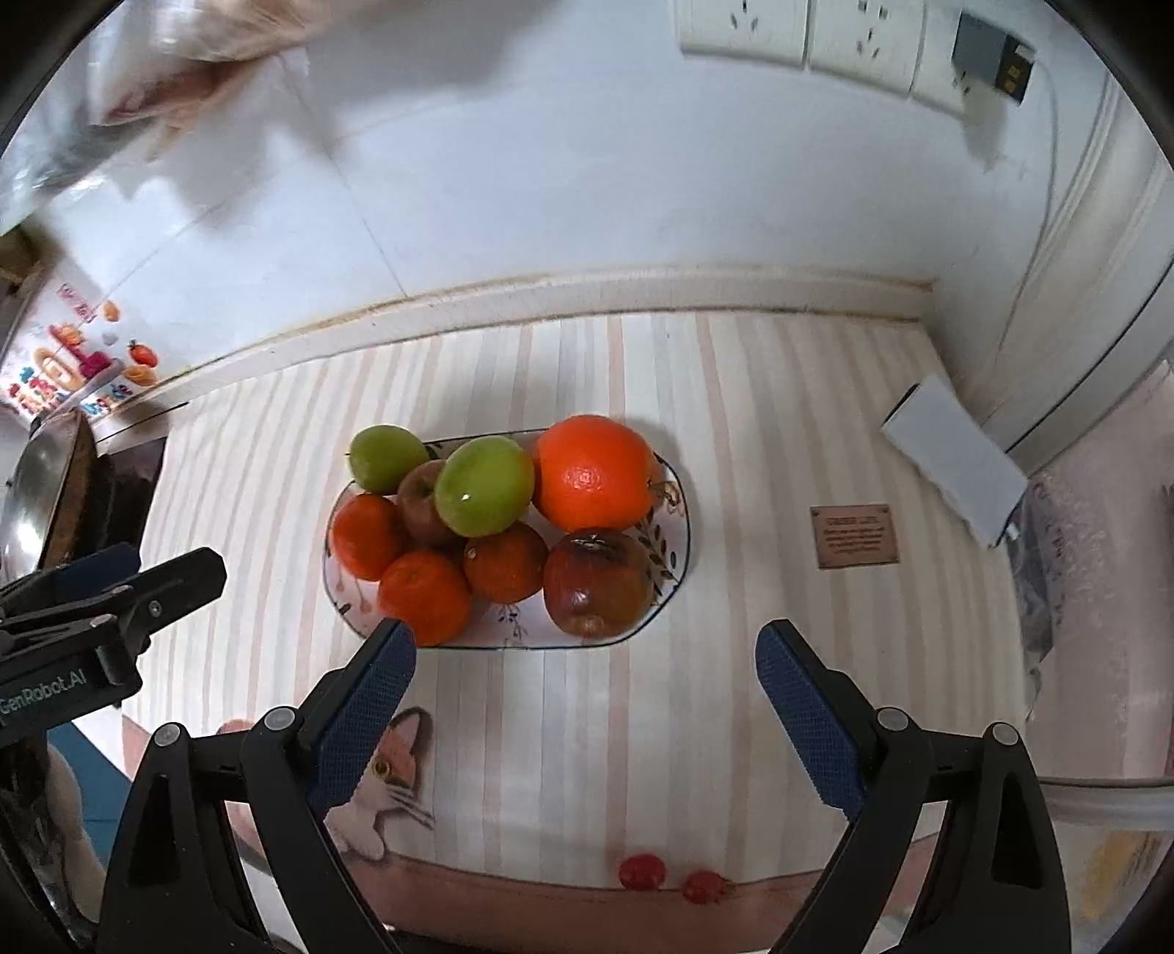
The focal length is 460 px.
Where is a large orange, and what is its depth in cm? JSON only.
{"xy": [593, 465], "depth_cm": 26.2}
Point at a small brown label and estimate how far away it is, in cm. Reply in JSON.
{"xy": [850, 534], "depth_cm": 30.5}
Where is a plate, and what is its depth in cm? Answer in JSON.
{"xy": [523, 624], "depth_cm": 29.7}
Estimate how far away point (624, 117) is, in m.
0.237
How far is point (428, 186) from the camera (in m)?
0.286
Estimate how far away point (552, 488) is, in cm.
26.9
